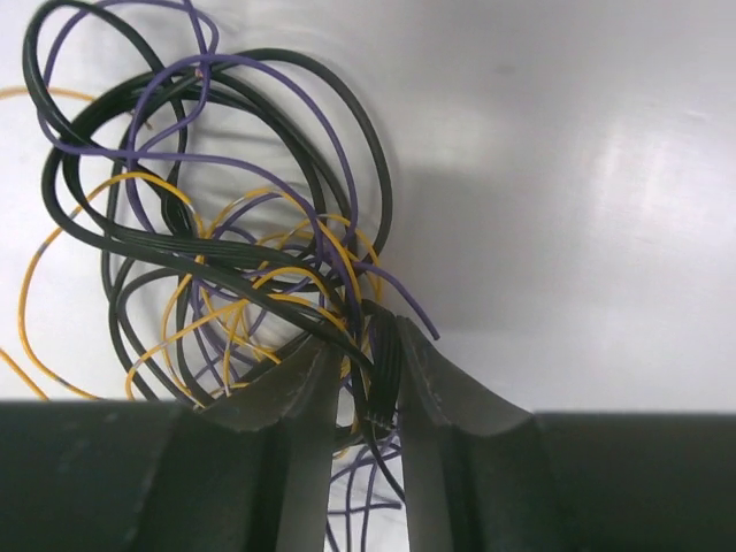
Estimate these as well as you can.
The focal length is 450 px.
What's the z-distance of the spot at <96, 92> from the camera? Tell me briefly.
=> The depth of the spot at <96, 92> is 167mm.
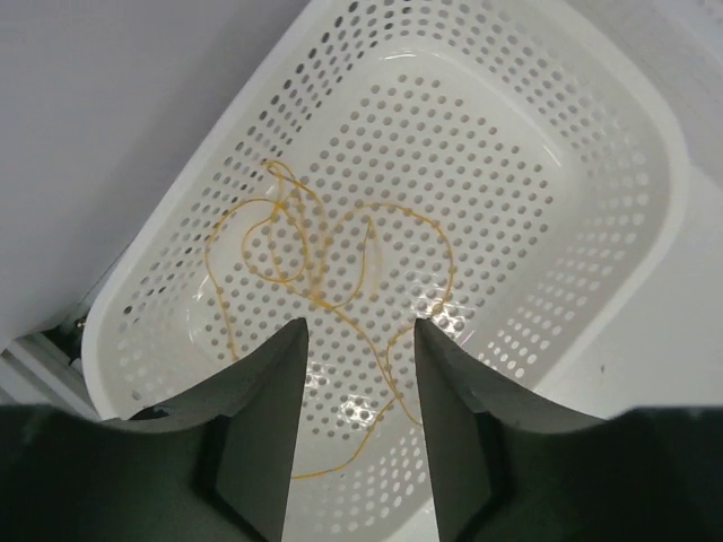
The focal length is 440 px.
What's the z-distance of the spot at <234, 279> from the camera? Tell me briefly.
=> The depth of the spot at <234, 279> is 343mm.
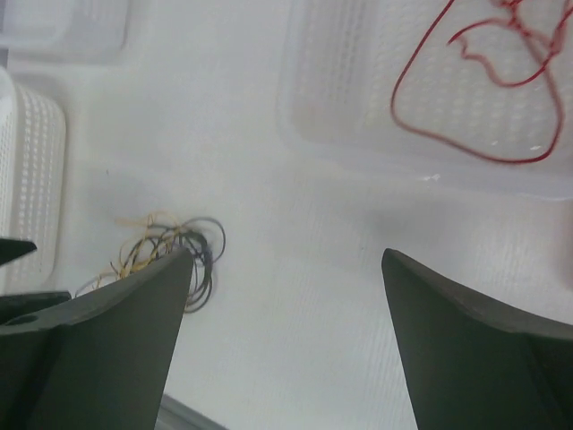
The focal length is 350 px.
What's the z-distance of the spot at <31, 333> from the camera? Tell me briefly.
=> The depth of the spot at <31, 333> is 61mm.
